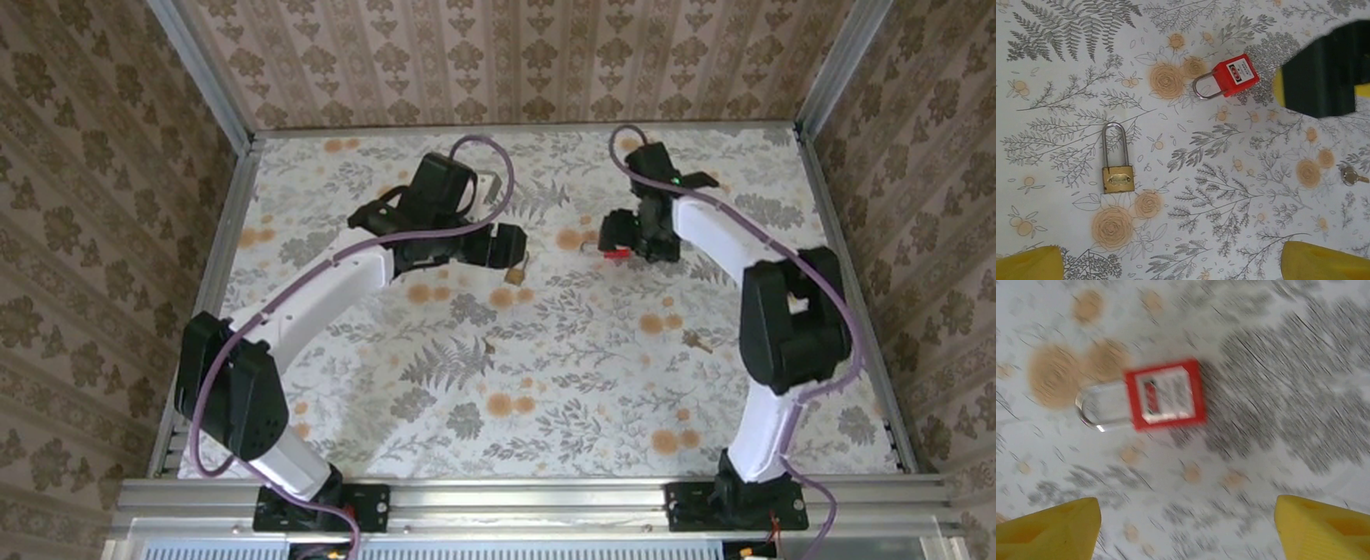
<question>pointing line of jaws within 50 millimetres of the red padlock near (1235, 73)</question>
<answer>No.</answer>
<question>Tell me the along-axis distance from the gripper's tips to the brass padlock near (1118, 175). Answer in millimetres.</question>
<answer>154 millimetres.</answer>
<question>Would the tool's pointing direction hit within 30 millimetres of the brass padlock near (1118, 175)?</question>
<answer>No.</answer>
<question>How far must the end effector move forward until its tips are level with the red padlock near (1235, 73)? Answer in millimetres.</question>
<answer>256 millimetres.</answer>
